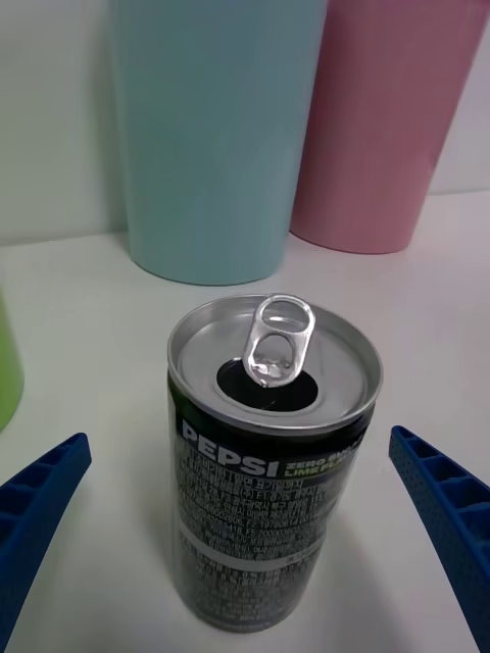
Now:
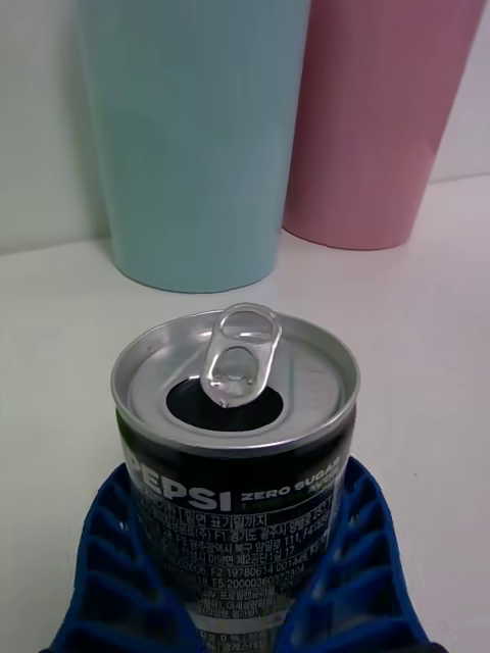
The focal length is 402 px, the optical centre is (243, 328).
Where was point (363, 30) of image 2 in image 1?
[373, 49]
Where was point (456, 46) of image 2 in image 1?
[458, 68]
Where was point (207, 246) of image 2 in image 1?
[220, 242]
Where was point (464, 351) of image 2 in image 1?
[455, 348]
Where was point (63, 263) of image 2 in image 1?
[82, 254]
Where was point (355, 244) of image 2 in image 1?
[358, 248]
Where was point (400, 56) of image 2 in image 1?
[406, 75]
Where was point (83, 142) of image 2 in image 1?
[106, 141]
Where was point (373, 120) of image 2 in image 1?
[378, 133]
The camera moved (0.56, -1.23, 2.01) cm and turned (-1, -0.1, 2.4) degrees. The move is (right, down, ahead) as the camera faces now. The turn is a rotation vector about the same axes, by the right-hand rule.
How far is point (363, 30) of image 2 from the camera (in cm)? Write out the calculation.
Same point in image 1: (373, 49)
Lens distortion: small
Without the rotation = (373, 49) rotated by (1, 0.1, -2.4) degrees = (363, 33)
Shift in y = 33 − 30 = 3 px, too small to triangulate
Depth by eye ≈ 29.7 cm
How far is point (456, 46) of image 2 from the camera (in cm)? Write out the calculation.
Same point in image 1: (458, 68)
Lens distortion: small
Without the rotation = (458, 68) rotated by (1, 0.1, -2.4) degrees = (450, 49)
Shift in x = 450 − 456 = -6 px, too small to triangulate
Depth by eye ≈ 30.6 cm
